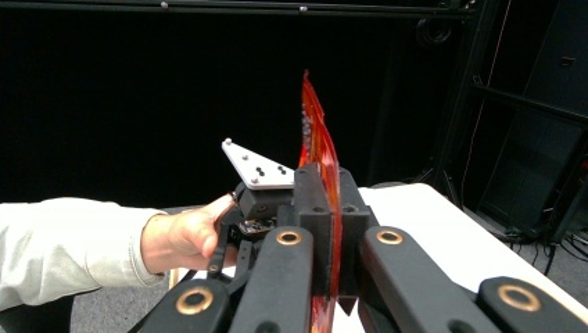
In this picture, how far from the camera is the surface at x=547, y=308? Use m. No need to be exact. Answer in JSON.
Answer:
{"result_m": 0.05}
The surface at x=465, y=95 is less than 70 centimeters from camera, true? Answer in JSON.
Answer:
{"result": false}
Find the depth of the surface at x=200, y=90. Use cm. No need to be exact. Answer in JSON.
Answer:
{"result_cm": 119}
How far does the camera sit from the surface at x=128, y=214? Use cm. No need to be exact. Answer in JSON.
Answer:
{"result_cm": 34}
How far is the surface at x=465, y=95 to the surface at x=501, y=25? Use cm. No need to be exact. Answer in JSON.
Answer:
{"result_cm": 30}
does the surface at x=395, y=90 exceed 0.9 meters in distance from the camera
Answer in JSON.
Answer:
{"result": true}
